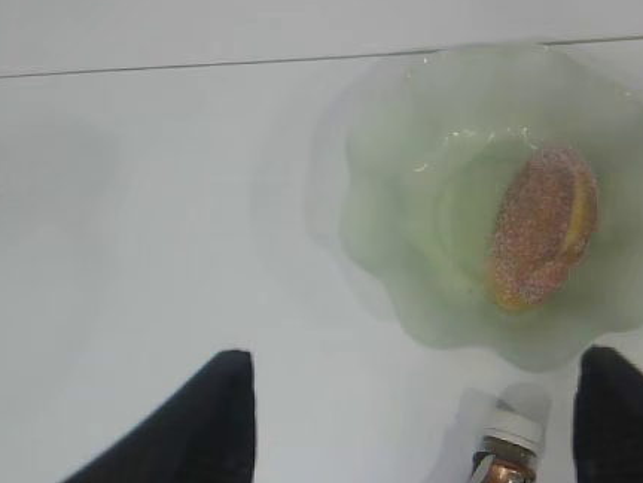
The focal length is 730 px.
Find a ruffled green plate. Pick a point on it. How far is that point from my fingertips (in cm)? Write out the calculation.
Where the fingertips would meet: at (415, 400), depth ≈ 12.0 cm
Ruffled green plate: at (438, 151), depth ≈ 51.9 cm
Forward = object depth - fingertip depth = 51.9 - 12.0 = 39.9 cm
Right of the fingertips ≈ 2.3 cm
Down from the fingertips ≈ -7.2 cm
Straight-line distance = sqrt(forward^2 + right^2 + down^2) = sqrt(39.9^2 + 2.3^2 + (-7.2)^2) = 40.6 cm
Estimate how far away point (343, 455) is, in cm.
46.3
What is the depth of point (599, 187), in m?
0.51
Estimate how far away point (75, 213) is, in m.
0.51
